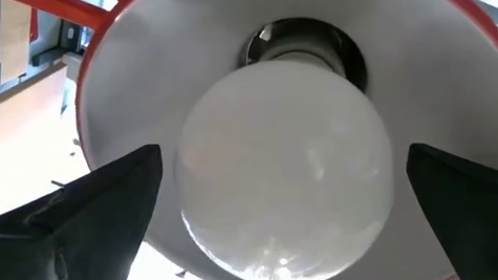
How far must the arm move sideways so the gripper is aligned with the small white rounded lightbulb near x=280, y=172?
0.4cm left, approximately.
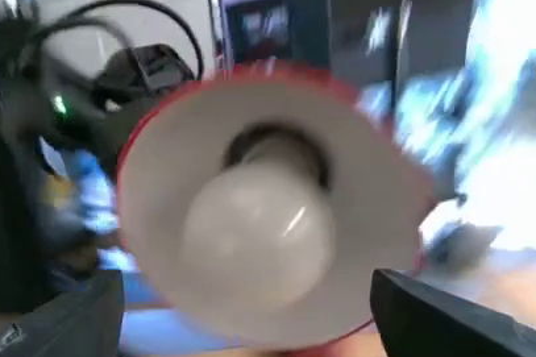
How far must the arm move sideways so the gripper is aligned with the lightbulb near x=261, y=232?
1.1cm right, approximately.
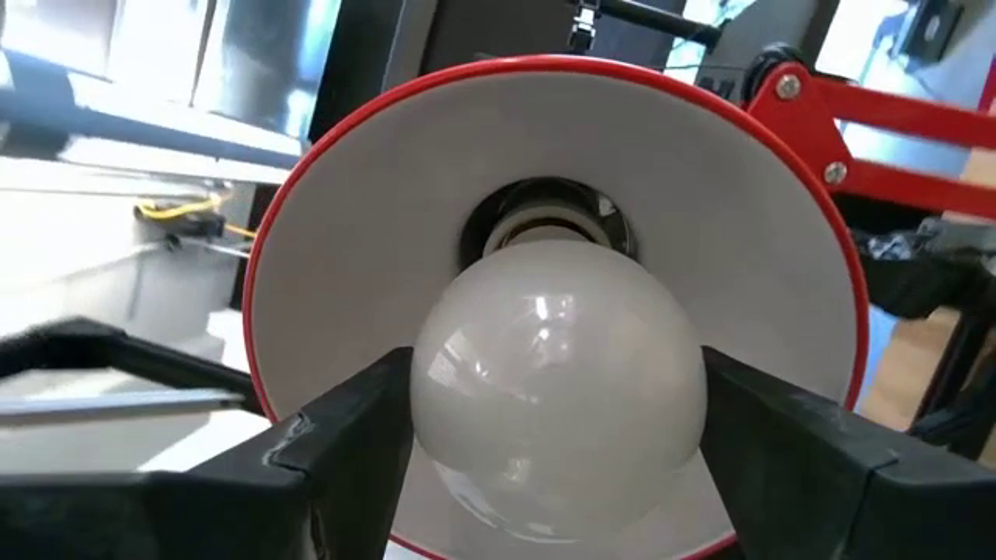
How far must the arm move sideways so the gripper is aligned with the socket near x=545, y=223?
0.1cm left, approximately.
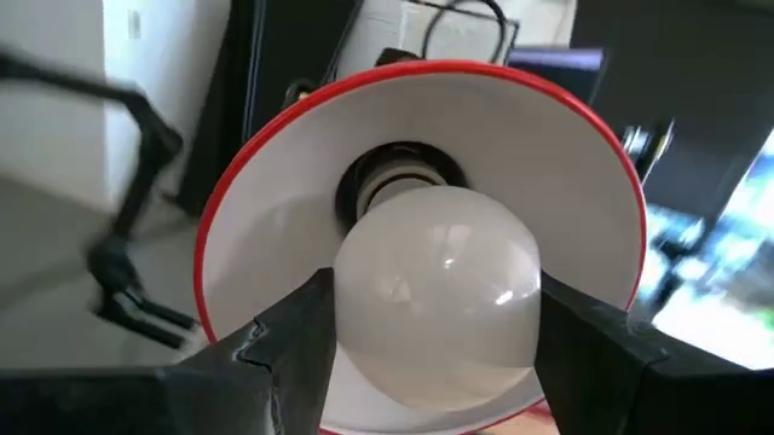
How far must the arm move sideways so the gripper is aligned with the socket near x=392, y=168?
1.2cm left, approximately.
